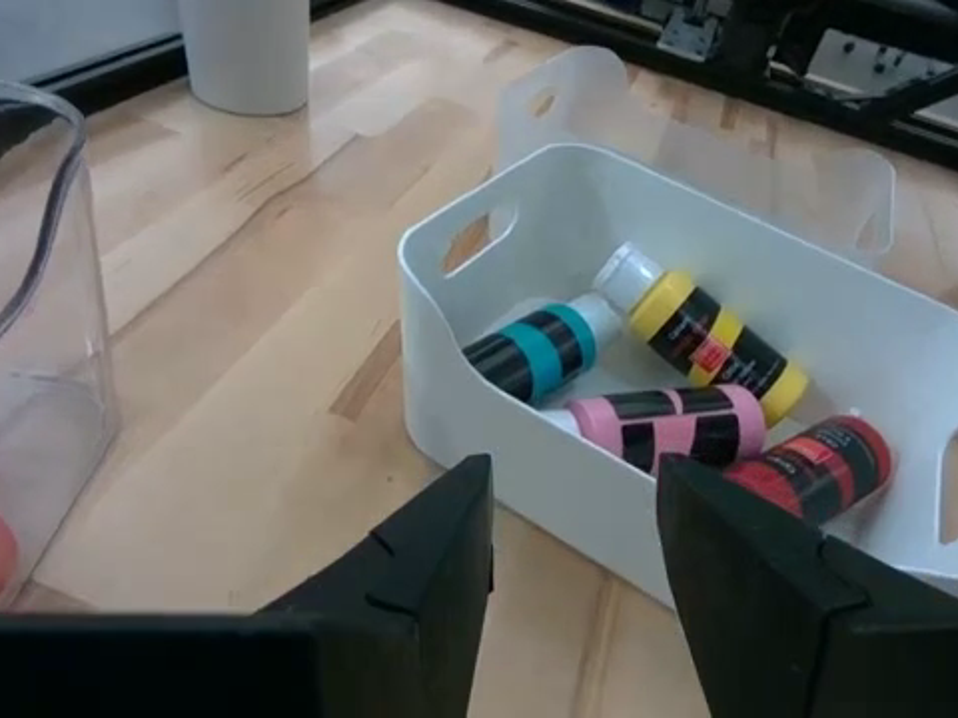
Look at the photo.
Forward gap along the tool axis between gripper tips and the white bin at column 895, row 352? 14.8 cm.
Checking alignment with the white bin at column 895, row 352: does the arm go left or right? Right.
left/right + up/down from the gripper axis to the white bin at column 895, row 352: 14.0 cm to the right / 2.8 cm down.
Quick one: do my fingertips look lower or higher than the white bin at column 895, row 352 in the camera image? Lower.
